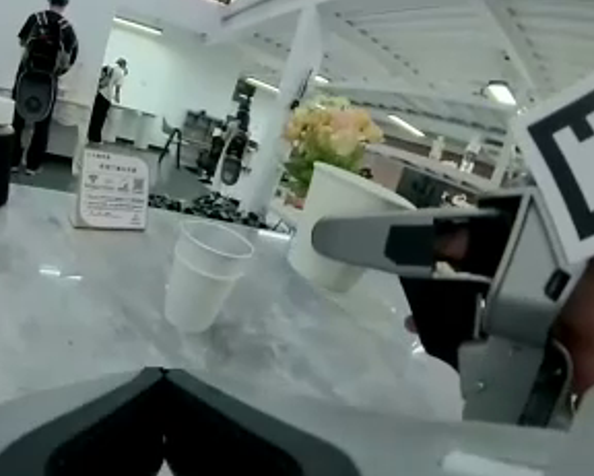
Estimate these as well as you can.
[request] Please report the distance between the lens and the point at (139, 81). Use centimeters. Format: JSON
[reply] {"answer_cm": 419.7}
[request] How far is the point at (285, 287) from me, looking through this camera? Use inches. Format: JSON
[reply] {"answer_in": 19.9}
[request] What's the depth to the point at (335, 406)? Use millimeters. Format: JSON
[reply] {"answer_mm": 301}
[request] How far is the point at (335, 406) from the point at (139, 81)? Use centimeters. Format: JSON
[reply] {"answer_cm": 533.8}
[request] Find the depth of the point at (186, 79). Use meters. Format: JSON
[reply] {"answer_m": 4.648}
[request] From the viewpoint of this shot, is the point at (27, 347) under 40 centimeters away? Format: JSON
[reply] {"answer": true}
